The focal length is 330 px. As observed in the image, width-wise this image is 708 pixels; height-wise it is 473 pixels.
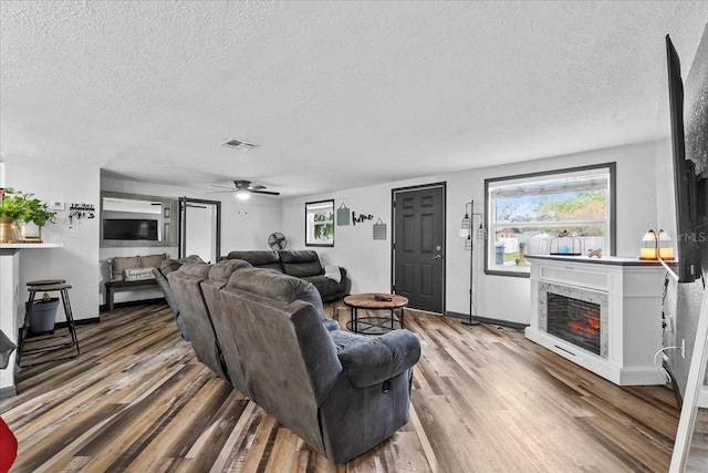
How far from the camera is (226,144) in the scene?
3.58 meters

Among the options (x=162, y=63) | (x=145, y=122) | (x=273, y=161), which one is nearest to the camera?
(x=162, y=63)

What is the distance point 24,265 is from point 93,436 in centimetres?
356

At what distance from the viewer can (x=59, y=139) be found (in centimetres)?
338

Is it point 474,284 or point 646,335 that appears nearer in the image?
point 646,335

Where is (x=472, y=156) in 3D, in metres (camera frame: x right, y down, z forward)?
(1.48, -0.99, 4.06)

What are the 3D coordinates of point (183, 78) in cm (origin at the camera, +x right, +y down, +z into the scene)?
(-110, -101, 209)

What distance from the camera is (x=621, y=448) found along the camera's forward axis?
1.90 m

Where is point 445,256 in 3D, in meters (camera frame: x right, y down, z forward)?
(1.45, 0.32, 5.18)

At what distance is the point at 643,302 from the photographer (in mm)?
2787

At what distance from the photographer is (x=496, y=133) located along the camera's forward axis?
3188 mm

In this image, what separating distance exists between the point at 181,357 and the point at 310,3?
3327 millimetres

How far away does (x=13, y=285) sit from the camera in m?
2.55

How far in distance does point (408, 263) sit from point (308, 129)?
3.32 metres

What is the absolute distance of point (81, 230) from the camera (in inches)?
181

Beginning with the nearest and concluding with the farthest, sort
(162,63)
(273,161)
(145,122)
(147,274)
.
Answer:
(162,63), (145,122), (273,161), (147,274)

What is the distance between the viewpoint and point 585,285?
315 centimetres

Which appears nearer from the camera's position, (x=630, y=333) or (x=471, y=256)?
(x=630, y=333)

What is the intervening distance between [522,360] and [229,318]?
2827 mm

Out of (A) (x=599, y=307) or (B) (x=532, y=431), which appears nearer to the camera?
(B) (x=532, y=431)

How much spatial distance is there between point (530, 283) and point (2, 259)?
16.8ft

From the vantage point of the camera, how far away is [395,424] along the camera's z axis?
199 centimetres

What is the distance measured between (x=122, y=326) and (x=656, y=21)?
597 centimetres
